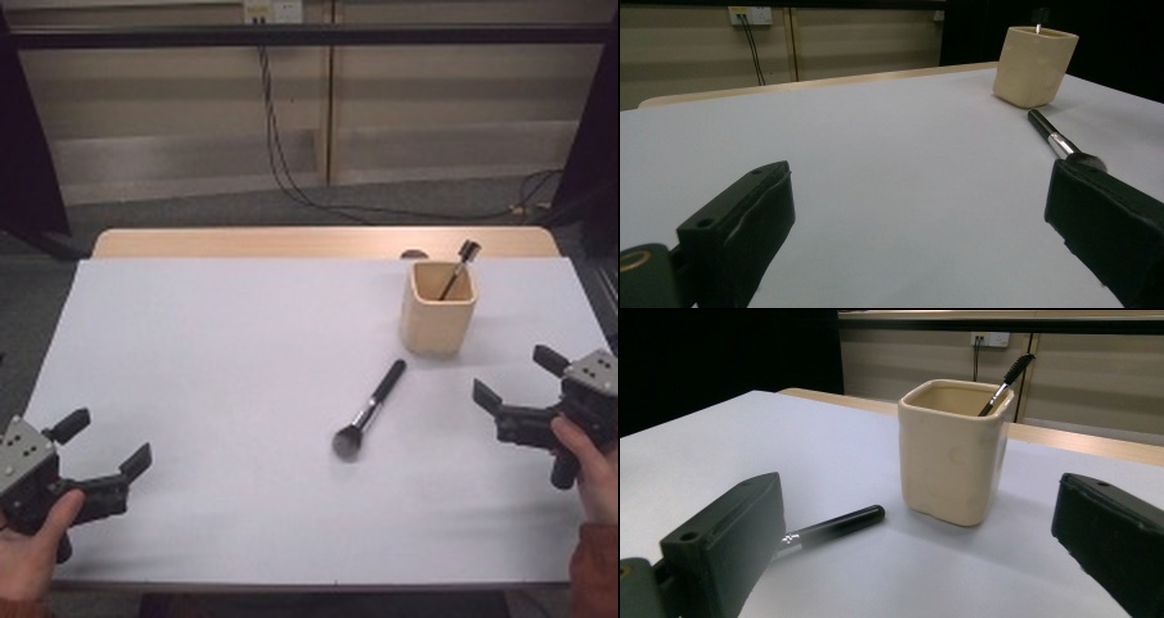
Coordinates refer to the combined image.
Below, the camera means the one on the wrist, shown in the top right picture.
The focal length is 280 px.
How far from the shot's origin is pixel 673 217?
0.210m

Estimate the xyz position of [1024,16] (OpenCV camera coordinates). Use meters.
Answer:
(0.521, -0.544, 1.087)

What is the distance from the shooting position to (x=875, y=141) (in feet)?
1.059

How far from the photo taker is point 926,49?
1.847 metres

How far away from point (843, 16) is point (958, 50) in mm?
631

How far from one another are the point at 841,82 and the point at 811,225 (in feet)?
1.239

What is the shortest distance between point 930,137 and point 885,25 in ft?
4.823

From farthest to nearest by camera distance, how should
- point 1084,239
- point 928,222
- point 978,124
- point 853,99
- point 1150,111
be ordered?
point 1150,111, point 853,99, point 978,124, point 928,222, point 1084,239

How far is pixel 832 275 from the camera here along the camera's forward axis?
0.593 ft

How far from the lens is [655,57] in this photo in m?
1.153

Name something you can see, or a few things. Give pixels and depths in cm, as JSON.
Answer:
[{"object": "larger black makeup brush", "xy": [1059, 140], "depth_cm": 32.7}, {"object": "cream square cup", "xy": [1035, 66], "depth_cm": 39.9}]

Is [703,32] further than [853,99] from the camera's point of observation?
Yes

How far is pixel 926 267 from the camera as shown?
7.49 inches

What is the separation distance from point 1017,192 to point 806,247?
0.641 feet

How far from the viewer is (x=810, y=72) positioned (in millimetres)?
1542

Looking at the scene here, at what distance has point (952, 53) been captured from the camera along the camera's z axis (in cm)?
146.7

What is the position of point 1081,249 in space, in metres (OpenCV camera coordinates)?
(0.056, 0.028, 0.081)

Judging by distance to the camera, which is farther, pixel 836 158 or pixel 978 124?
pixel 978 124
